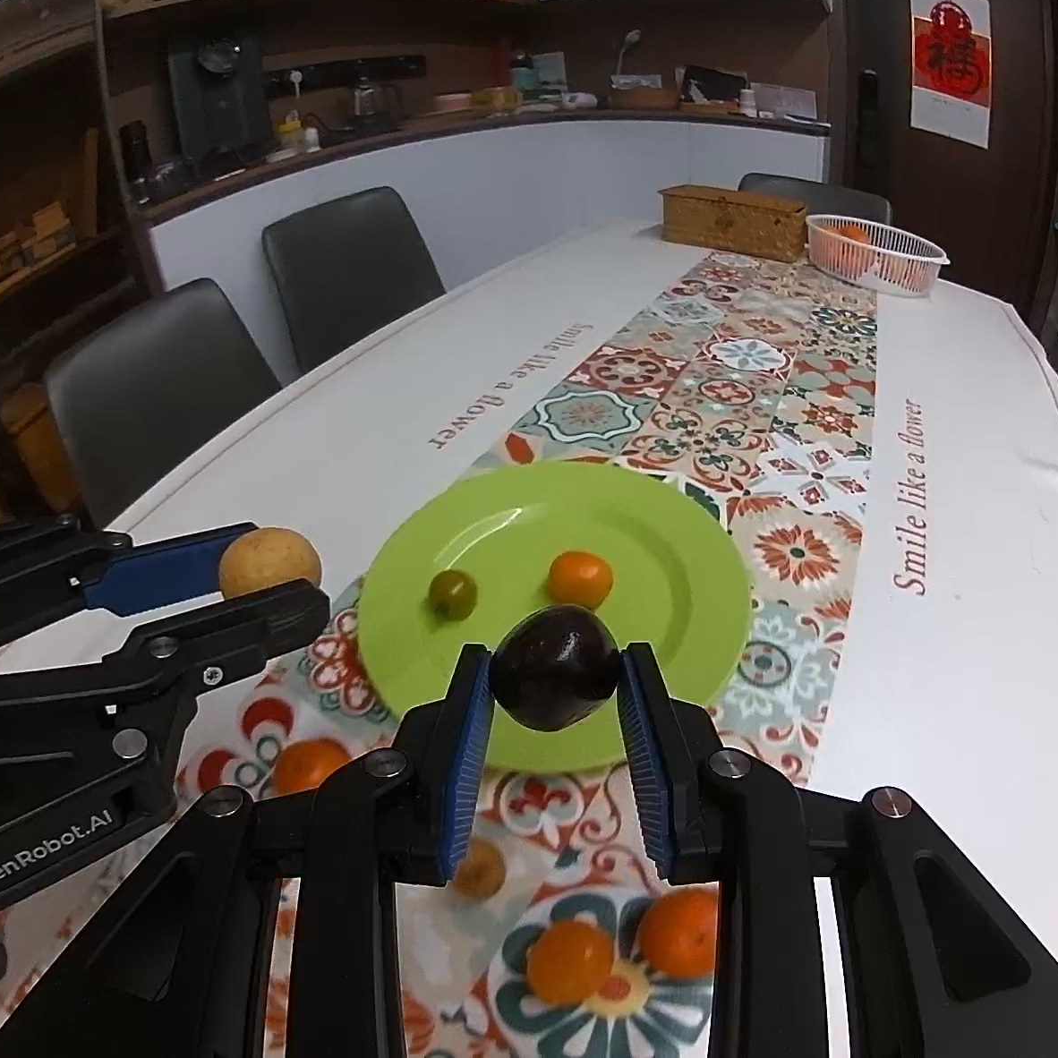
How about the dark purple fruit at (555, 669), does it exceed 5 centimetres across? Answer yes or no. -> no
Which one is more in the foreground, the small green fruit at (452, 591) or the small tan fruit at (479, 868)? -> the small tan fruit
